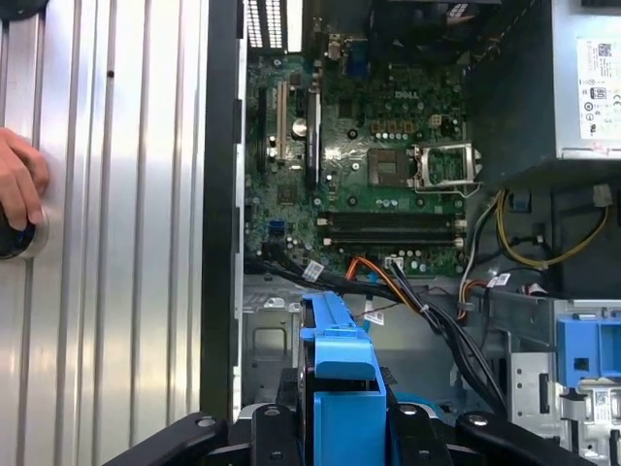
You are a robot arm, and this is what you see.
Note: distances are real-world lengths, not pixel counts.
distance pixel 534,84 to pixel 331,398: 322 mm
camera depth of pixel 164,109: 439 mm
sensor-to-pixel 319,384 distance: 115 mm
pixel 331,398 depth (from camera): 110 mm
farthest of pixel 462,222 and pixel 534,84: pixel 462,222
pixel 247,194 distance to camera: 416 mm
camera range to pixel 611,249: 355 mm
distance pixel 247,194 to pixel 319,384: 322 mm
